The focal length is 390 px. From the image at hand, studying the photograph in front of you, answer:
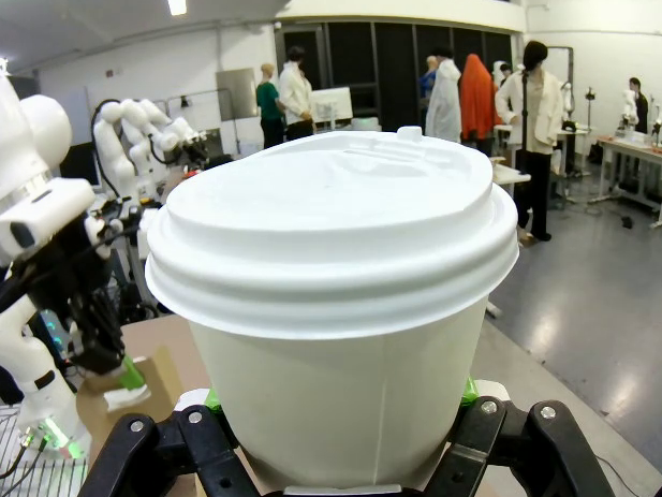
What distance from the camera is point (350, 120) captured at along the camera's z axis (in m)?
5.001

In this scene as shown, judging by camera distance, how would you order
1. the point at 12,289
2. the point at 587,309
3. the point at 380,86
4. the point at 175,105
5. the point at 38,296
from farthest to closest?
1. the point at 380,86
2. the point at 175,105
3. the point at 587,309
4. the point at 38,296
5. the point at 12,289

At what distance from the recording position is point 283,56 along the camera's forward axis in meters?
5.781

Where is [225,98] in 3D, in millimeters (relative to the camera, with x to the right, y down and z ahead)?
(-1625, -2336, 5623)

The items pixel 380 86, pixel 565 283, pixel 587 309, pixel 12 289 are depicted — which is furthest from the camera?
pixel 380 86

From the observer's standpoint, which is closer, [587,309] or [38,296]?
[38,296]

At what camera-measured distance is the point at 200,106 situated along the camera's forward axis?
5.574 meters

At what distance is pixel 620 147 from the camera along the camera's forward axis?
3362 mm

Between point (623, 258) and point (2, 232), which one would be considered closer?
point (2, 232)

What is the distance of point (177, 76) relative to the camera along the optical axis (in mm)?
5321

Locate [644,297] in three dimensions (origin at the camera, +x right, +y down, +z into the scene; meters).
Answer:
(2.270, 0.347, 2.163)

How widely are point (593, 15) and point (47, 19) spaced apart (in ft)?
26.348

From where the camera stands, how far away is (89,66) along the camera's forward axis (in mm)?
4721

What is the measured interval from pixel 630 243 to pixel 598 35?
463.1 cm

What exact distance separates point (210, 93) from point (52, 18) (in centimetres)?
304.5

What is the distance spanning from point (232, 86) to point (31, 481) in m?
5.948

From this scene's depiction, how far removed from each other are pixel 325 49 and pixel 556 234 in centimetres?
466.5

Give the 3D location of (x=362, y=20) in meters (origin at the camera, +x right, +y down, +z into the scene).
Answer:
(0.541, -3.889, 5.899)

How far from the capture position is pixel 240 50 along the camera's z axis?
5.534 meters

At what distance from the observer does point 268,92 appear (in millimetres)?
4342

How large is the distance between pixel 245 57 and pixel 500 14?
16.950 ft

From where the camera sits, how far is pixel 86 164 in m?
2.538

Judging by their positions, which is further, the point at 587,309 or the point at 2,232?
the point at 587,309
